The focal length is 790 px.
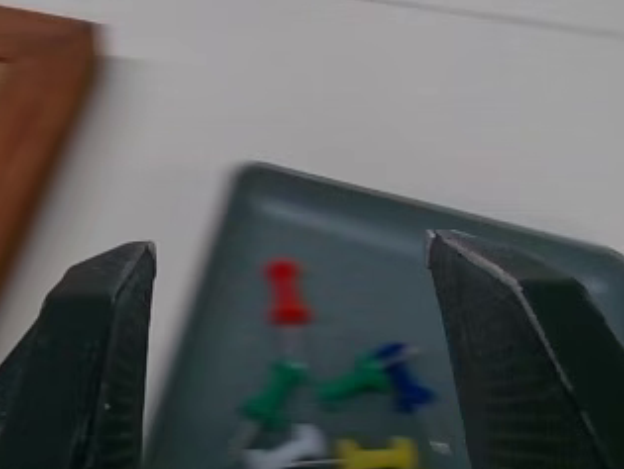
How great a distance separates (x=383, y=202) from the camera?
0.182 metres

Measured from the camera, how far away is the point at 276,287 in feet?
0.566

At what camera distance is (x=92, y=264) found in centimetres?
9.3

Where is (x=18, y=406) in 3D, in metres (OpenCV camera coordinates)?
(-0.025, 0.015, 0.064)

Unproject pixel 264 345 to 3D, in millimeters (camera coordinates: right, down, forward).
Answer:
(-10, 23, 166)

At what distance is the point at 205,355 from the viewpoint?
0.161 metres

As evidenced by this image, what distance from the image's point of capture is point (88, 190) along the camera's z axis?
180 millimetres

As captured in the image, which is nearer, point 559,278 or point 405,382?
point 559,278

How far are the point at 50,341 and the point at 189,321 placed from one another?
0.090 m

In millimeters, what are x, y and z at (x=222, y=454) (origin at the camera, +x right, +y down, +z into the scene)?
(-17, 42, 152)

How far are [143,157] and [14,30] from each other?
4.6cm

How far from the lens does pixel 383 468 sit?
0.155 metres

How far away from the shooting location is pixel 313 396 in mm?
162

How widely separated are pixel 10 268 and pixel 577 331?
0.121 meters

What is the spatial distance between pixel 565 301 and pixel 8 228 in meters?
0.116

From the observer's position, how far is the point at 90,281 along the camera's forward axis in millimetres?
83

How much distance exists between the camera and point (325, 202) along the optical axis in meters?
0.181

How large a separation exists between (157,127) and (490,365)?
12.9 cm

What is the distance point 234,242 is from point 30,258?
0.149 feet
